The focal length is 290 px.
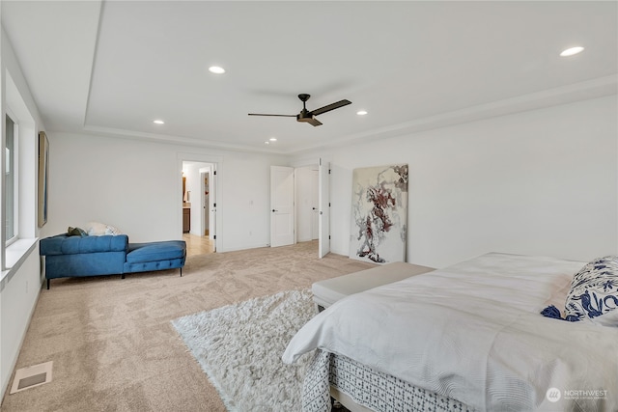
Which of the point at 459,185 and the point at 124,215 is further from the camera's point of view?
the point at 124,215

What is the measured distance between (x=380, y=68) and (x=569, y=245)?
120 inches

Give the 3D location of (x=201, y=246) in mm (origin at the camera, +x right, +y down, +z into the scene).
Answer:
(-2723, 1026, 7215)

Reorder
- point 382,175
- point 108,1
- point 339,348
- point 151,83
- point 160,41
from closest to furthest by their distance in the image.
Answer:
point 339,348, point 108,1, point 160,41, point 151,83, point 382,175

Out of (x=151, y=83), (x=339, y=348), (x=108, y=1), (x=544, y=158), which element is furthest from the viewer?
(x=544, y=158)

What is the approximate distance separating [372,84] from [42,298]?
15.1 feet

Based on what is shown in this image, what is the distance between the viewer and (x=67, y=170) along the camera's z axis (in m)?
4.85

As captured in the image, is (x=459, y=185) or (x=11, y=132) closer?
(x=11, y=132)

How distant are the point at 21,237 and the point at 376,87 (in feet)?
14.6

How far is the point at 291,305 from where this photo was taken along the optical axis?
3191 mm

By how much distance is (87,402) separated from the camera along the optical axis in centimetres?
175

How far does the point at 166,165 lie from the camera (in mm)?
5773

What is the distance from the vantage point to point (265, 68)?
103 inches

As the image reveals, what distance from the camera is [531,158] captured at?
3631 millimetres

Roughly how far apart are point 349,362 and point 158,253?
3.90 m

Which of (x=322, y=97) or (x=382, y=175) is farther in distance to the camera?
(x=382, y=175)

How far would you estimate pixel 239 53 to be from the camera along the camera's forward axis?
7.70 ft

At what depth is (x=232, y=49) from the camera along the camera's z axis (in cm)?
228

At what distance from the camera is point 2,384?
5.96ft

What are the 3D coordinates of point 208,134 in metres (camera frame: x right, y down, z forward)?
(-1.88, -1.33, 5.32)

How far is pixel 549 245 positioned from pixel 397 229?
82.0 inches

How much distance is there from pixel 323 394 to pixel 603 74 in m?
3.78

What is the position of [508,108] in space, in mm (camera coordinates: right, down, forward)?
(2469, -1208, 3533)
